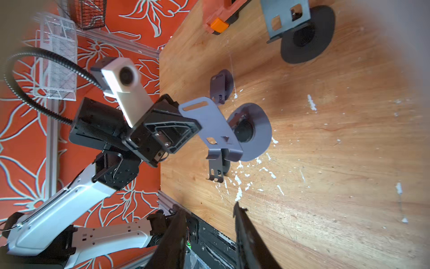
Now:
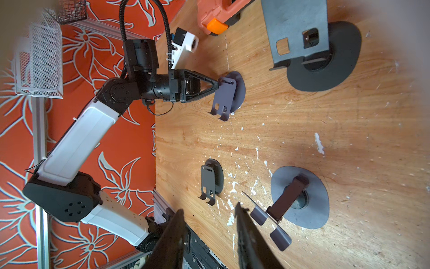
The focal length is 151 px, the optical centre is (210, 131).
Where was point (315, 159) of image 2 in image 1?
[310, 116]
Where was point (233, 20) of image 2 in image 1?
[233, 19]
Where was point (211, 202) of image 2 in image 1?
[219, 180]
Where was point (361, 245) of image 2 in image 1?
[353, 177]
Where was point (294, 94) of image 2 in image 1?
[288, 68]
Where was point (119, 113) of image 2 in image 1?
moved
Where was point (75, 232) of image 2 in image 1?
hidden
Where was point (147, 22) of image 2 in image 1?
[153, 32]
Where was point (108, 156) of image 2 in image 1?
hidden
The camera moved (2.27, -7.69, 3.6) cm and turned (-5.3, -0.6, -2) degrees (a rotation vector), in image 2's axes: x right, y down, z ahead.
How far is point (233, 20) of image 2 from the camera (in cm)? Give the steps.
In image 1: (233, 19)
Lens distortion: small, but non-square pixels can throw off triangulation
Depth by eye ≈ 31.5 cm
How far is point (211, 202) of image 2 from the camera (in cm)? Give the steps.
In image 1: (219, 180)
Lens distortion: small, but non-square pixels can throw off triangulation
Depth by eye ≈ 37.4 cm
